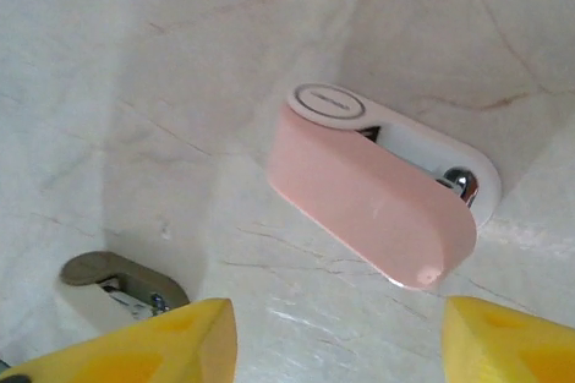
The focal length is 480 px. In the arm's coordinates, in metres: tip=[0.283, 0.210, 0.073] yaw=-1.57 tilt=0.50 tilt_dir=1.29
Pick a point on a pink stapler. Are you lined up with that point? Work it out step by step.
Pink stapler: at (403, 192)
Where the gripper would land: (383, 260)
Error right in the picture ≈ 0.003 m
Error up in the picture ≈ 0.017 m
Picture right, in the arm's axes = (cos(yaw), sin(yaw)) = (cos(-1.57), sin(-1.57)) = (0.001, -1.000)
Picture up, in the arm's axes = (-sin(yaw), cos(yaw)) = (1.000, 0.001)
Move = error right × picture right + error up × picture up = 0.003 × (0.001, -1.000) + 0.017 × (1.000, 0.001) = (0.017, -0.003) m
Goal = tip + move = (0.283, 0.210) + (0.017, -0.003) = (0.300, 0.207) m
Distance to move = √(0.017² + (-0.003)²) = 0.017 m
Lined up (within 0.02 m)? 0.017 < 0.02, so yes
